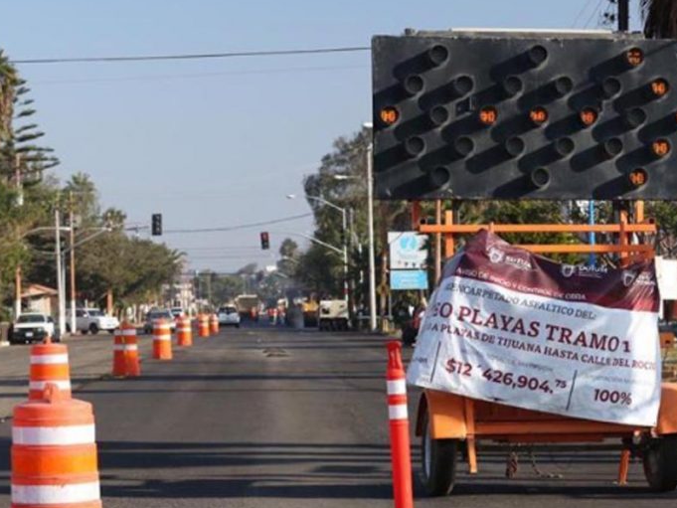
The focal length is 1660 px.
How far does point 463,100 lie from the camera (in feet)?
45.5

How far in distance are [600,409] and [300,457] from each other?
4.94m

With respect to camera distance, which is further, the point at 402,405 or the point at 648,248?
the point at 648,248

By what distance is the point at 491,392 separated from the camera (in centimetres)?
1222

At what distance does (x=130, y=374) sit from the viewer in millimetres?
32758

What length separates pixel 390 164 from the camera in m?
13.9

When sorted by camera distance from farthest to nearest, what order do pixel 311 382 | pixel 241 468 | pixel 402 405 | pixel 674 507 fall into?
1. pixel 311 382
2. pixel 241 468
3. pixel 674 507
4. pixel 402 405

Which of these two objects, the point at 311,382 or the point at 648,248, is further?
the point at 311,382

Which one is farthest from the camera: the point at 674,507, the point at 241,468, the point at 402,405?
the point at 241,468

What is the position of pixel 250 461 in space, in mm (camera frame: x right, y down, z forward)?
(-860, 2022, 16209)

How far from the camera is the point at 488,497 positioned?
13.0m

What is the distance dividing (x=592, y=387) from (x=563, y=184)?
7.51ft

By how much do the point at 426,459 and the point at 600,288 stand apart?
79.1 inches

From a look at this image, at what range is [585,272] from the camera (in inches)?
487

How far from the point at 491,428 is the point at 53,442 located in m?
4.25

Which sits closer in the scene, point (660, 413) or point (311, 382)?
point (660, 413)

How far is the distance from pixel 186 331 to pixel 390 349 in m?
45.2

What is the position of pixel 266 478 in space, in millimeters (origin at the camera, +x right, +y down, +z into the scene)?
(-633, 1988, 14732)

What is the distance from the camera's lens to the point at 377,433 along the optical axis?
1886 centimetres

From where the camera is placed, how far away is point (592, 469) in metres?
15.0

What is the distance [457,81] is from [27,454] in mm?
5831

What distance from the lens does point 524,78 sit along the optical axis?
13.9 m

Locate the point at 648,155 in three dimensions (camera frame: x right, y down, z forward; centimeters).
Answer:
(264, -84, 1407)
